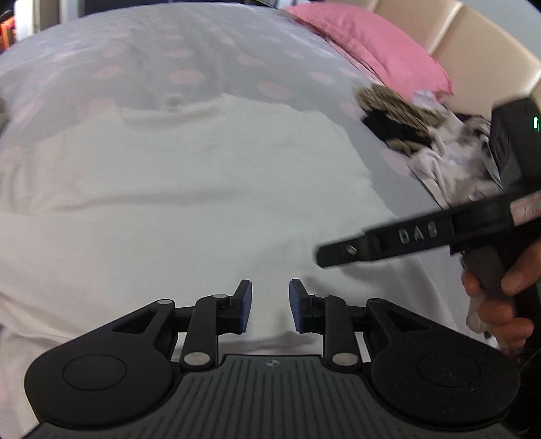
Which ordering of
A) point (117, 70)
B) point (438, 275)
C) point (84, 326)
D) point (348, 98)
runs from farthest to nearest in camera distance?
1. point (348, 98)
2. point (117, 70)
3. point (438, 275)
4. point (84, 326)

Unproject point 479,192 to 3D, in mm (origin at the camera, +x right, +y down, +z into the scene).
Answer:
(379, -62, 347)

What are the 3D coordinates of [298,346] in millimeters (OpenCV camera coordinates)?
(23, 108, 209)

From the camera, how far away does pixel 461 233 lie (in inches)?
3.96

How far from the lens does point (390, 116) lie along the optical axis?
0.495 meters

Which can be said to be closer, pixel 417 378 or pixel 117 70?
pixel 417 378

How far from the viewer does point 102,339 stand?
58 millimetres

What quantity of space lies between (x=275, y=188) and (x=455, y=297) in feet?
1.002

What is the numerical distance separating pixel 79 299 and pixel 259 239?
7.34 inches

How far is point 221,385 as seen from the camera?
1.98 inches

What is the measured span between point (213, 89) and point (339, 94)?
0.967 feet

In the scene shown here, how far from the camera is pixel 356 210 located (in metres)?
0.320

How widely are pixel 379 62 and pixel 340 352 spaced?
921 mm

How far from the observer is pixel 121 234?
0.213 meters

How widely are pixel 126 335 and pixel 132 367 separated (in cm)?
1.6

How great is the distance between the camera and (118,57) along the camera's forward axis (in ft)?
1.312

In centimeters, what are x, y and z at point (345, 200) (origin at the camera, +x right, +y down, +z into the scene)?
(9.6, -3.5, 32.4)

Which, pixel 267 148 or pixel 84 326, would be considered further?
pixel 267 148

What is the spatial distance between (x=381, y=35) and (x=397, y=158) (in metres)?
0.660

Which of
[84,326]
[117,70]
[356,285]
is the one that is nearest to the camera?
[84,326]

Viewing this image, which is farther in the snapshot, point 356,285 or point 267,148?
point 267,148

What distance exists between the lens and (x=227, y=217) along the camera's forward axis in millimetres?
261

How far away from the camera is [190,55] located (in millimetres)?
459
